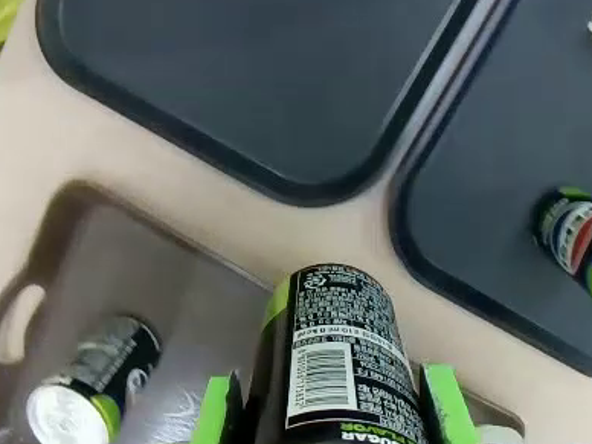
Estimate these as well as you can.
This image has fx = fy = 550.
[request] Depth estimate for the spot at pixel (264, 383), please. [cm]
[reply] Somewhere near 15.1 cm.
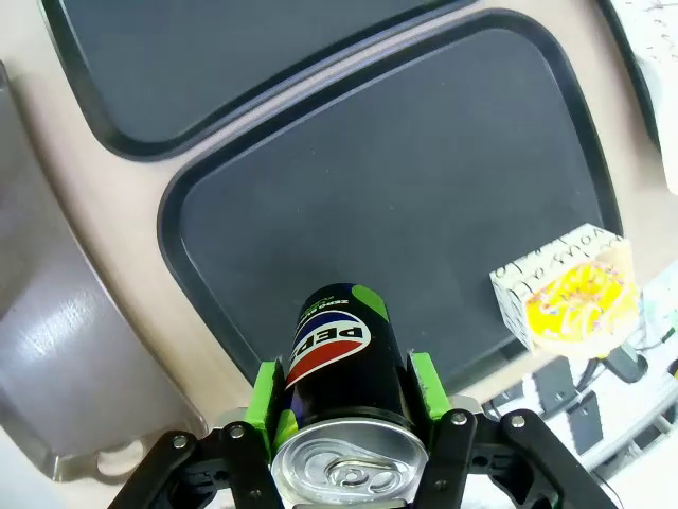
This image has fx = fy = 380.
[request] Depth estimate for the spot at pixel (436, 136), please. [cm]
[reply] Somewhere near 25.7 cm.
